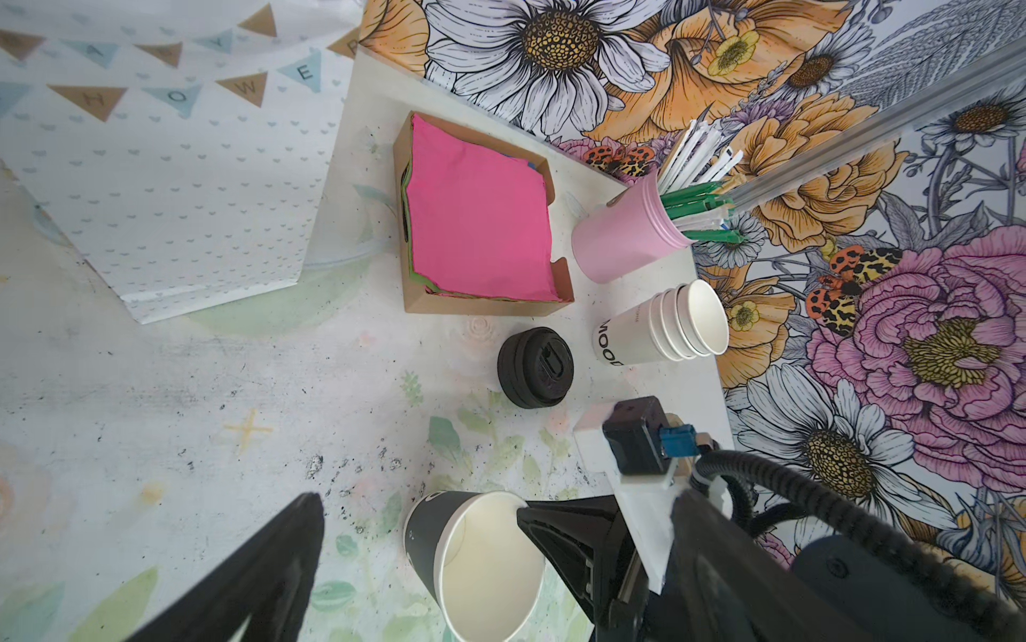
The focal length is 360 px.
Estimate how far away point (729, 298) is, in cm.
82.8
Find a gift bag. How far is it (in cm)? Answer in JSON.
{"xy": [166, 166], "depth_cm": 15.5}
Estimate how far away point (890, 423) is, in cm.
59.3
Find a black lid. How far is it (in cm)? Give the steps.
Location: (535, 366)
Endpoints: (497, 372), (573, 363)
Apparent span = sqrt((573 - 497)^2 + (372 - 363)^2) = 77 px
Physical span ≈ 9.6 cm
Depth = focal length * physical span / apparent span = 360 * 9.6 / 77 = 44.9 cm
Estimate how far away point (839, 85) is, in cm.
58.3
